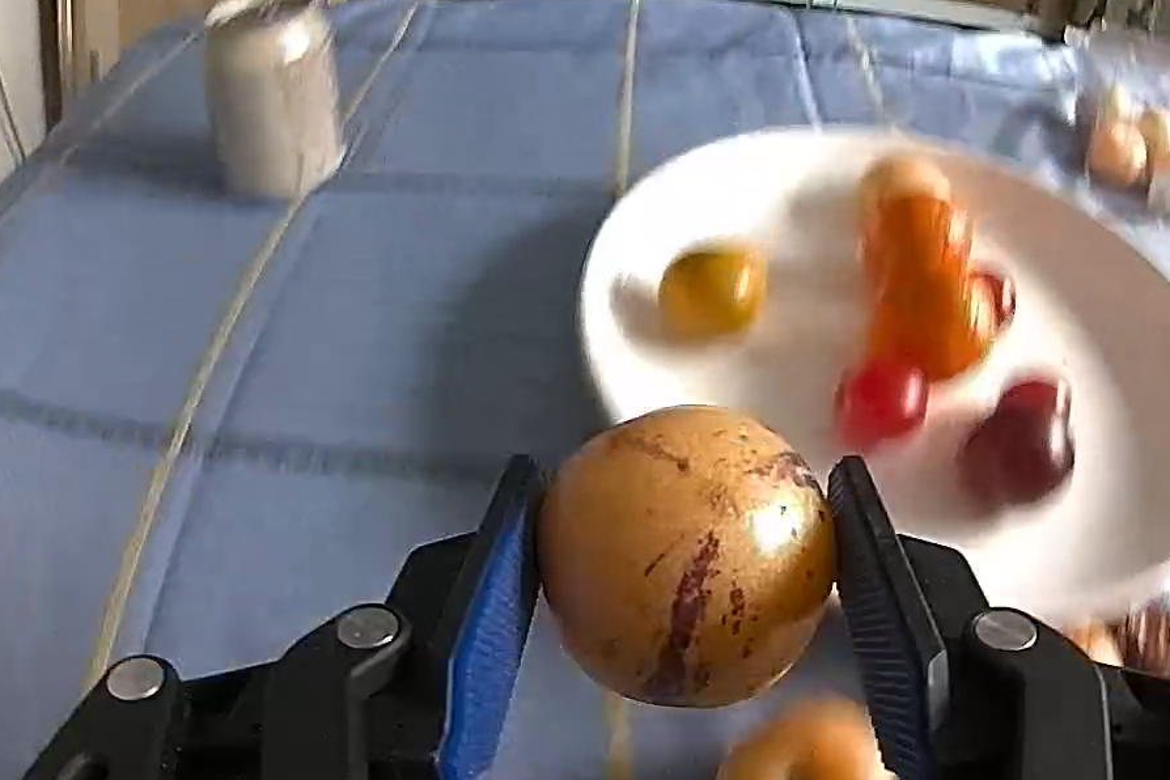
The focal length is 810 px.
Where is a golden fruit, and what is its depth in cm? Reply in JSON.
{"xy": [682, 552], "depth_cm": 9.6}
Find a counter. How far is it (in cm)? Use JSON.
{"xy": [30, 374], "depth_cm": 24.0}
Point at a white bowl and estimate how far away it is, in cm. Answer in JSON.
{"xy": [1143, 325], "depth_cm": 31.2}
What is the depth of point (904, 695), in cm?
7.4
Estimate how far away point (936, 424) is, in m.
0.278
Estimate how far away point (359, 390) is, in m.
0.270
